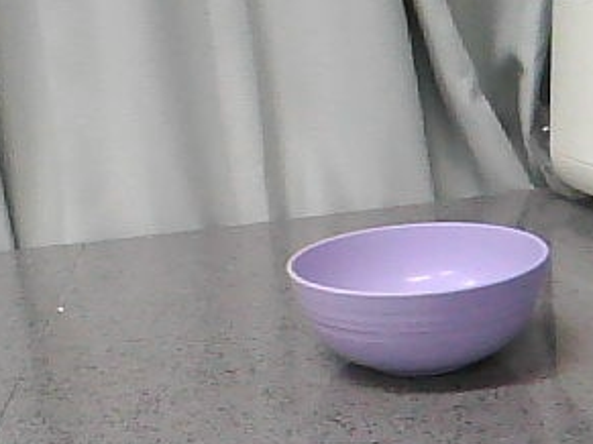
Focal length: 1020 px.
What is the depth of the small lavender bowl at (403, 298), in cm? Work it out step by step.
True size ≈ 11.6 cm
Opposite edges: (298, 298), (536, 298)
Apparent size = 536 − 298 = 238 px
Distance = focal length × true size / apparent size = 1020 × 11.6 / 238 = 49.7 cm
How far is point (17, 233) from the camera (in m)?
0.890
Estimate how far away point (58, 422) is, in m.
0.511
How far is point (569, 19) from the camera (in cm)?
77.9
